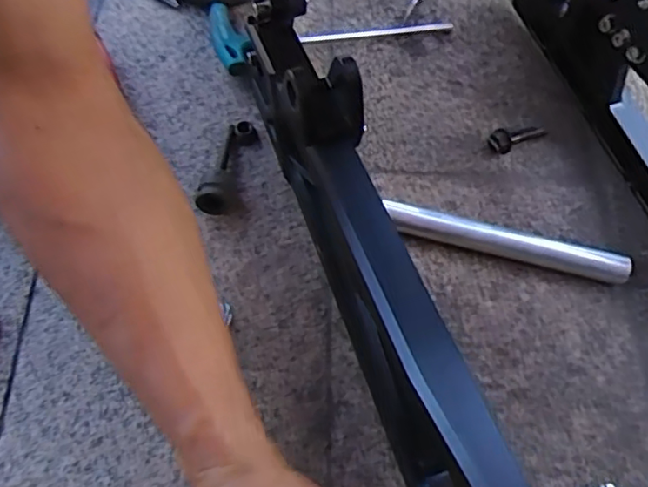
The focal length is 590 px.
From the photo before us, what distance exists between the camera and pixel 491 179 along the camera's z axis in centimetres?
44.8

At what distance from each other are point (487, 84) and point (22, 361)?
40.0 cm

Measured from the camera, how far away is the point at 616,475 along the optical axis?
36.6 centimetres

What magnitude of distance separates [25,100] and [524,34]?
41.0cm

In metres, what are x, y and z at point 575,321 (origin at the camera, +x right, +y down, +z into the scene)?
(0.165, 0.051, 0.408)

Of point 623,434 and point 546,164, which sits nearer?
point 623,434

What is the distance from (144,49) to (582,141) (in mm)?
354

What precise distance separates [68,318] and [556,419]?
317mm

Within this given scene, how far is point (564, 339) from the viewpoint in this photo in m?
0.402

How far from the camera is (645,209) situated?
44.1 cm

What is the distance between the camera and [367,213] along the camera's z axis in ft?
1.041

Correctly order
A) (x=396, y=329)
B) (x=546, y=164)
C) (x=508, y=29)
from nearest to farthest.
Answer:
(x=396, y=329), (x=546, y=164), (x=508, y=29)

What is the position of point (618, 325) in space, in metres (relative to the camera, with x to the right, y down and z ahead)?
(0.193, 0.054, 0.408)

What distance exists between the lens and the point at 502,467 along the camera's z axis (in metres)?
0.260

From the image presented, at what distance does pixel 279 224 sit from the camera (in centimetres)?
42.1

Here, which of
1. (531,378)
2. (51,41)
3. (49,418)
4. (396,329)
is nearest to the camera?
(51,41)

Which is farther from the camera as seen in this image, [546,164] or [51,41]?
[546,164]

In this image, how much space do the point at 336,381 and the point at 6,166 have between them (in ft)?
0.750

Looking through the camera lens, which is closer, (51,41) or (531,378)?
(51,41)

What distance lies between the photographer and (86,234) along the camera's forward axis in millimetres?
270

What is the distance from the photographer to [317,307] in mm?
395

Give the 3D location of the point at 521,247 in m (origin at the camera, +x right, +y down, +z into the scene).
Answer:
(0.136, 0.003, 0.423)

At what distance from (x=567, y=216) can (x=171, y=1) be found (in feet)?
1.194
